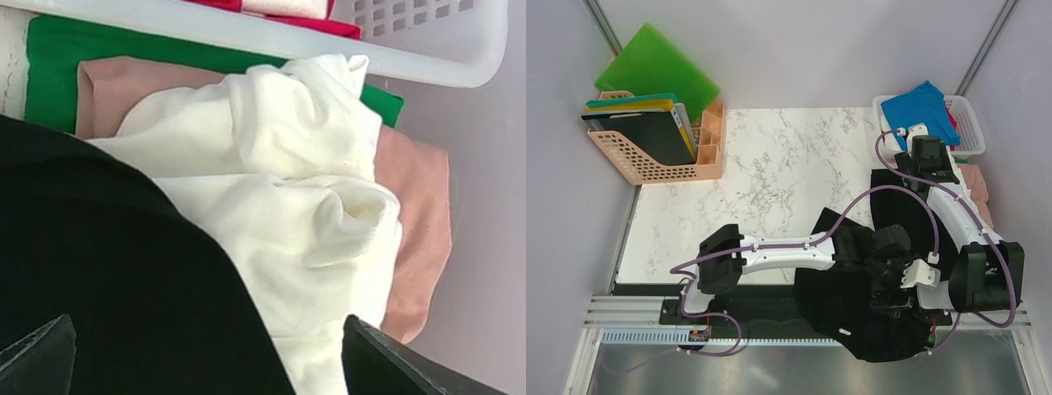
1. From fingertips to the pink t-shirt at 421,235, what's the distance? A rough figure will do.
Approximately 19 centimeters.
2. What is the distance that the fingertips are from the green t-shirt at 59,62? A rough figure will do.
Approximately 17 centimeters.
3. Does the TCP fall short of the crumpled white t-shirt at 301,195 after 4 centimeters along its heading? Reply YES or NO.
YES.
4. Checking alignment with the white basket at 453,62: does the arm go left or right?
Right.
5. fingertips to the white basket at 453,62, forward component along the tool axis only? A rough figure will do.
Approximately 18 centimeters.
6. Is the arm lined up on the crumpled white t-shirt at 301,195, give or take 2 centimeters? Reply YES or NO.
NO.
